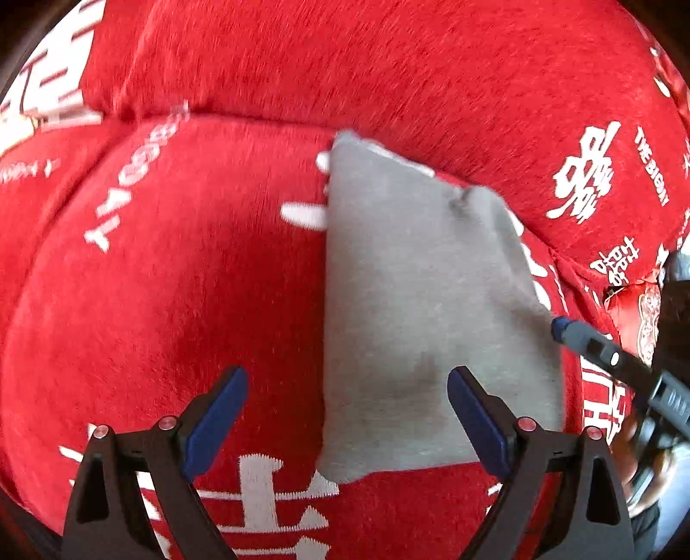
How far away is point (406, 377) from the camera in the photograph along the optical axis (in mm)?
132

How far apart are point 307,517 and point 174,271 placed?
0.608ft

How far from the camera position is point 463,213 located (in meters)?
0.22

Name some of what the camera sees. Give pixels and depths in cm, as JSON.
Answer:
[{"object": "red plush sofa cover", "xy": [172, 280], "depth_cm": 15.4}, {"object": "small grey garment", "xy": [414, 301], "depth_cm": 15.3}]

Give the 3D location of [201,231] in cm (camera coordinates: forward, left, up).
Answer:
(17.7, 11.1, 4.7)

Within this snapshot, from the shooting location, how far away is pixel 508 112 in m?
0.20

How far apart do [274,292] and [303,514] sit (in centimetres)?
15.0

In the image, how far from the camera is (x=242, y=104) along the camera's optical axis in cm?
22.7

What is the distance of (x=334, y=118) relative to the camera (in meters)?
0.25

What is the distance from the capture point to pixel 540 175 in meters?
0.26

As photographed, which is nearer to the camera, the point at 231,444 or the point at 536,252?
the point at 231,444

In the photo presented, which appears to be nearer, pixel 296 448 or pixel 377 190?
pixel 296 448

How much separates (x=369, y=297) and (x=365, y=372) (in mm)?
43

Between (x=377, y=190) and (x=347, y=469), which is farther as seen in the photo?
(x=377, y=190)

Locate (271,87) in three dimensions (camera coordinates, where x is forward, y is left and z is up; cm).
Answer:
(20.7, 7.8, 21.4)

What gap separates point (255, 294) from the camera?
17.1cm

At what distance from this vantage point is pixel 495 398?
0.267 feet

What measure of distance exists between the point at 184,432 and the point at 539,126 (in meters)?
0.39
